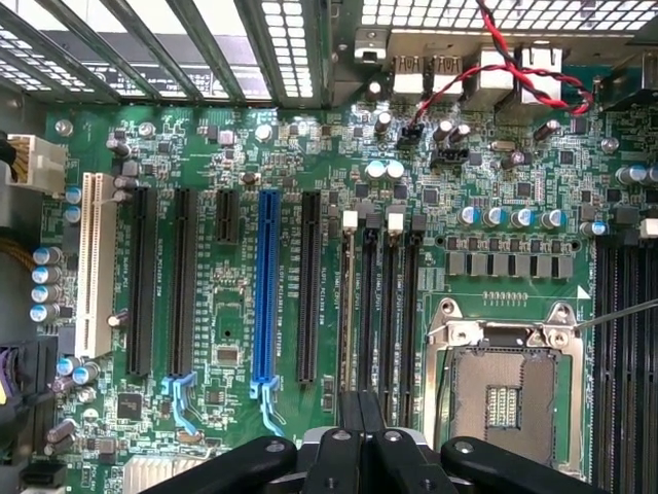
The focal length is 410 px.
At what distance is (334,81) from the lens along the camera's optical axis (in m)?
0.201

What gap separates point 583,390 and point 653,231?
82 millimetres

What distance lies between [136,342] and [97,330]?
0.059 feet

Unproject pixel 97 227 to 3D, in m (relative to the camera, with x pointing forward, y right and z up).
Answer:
(0.187, -0.108, 0.011)

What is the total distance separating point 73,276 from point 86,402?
0.063 metres

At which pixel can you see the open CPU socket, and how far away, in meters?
(504, 385), 0.196 meters

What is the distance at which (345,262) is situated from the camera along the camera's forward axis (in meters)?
0.198

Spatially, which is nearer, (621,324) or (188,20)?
(188,20)

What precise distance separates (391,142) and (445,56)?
45 mm

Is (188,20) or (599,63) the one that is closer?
(188,20)

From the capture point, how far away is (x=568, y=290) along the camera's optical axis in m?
0.198

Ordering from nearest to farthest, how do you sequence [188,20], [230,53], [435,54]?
[188,20], [435,54], [230,53]

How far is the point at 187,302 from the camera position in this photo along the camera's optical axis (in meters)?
0.198

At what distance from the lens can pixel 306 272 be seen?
0.195 meters

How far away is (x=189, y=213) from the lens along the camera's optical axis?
0.643 feet

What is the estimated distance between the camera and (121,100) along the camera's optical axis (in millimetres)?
200

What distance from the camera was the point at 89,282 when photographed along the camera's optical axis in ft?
0.613

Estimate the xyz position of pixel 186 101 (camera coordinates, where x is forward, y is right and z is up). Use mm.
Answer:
(199, -70, 74)
